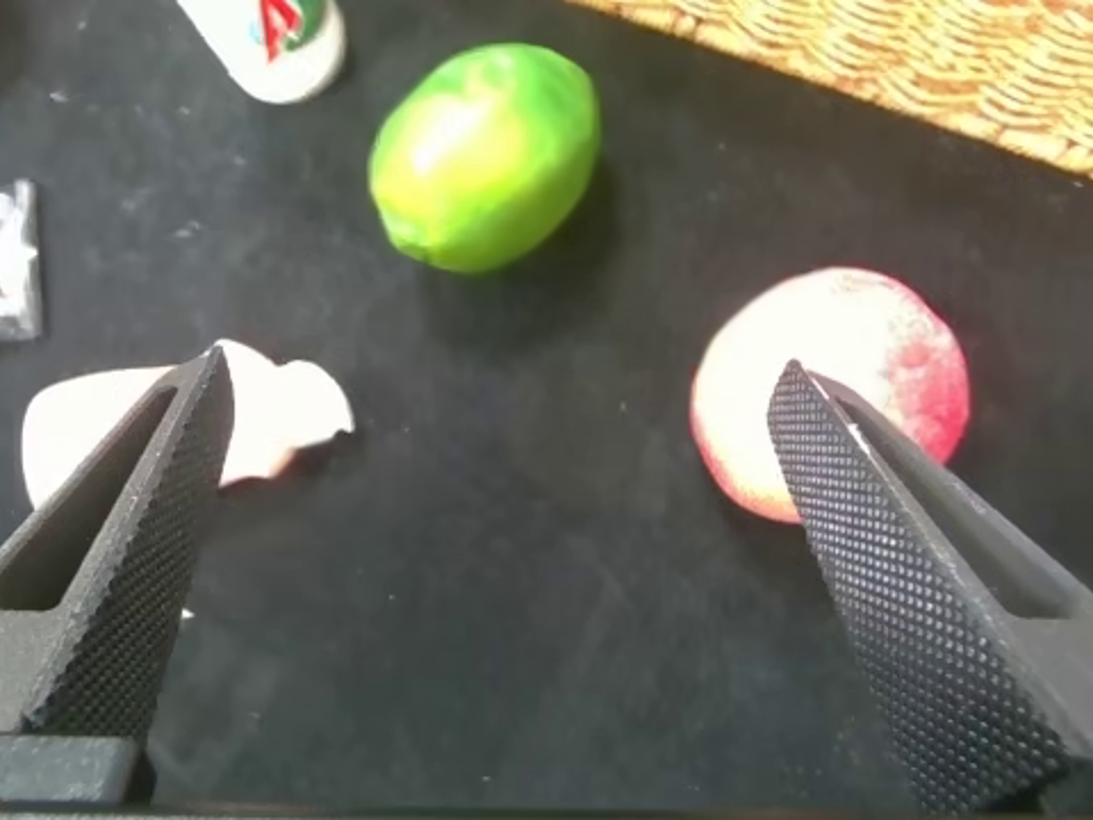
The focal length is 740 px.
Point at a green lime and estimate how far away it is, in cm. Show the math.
Position in the image: (483, 156)
Edge pixels: (397, 247), (577, 66)
Apparent span = sqrt((577 - 397)^2 + (247 - 66)^2) = 255 px
Real span ≈ 8.2 cm
Distance from the camera = focal length * real span / apparent span = 740 * 8.2 / 255 = 23.8 cm
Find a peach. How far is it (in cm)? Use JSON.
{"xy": [843, 320], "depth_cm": 18.4}
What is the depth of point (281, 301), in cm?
28.8
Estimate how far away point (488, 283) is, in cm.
27.2
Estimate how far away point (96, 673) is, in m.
0.080
